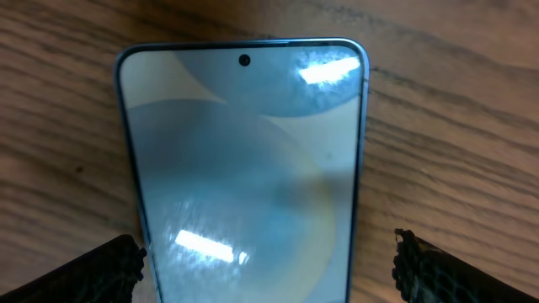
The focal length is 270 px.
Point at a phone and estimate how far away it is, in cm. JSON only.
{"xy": [244, 113], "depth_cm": 8.6}
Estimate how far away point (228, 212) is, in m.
0.10
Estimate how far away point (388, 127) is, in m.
0.10
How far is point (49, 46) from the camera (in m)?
0.08
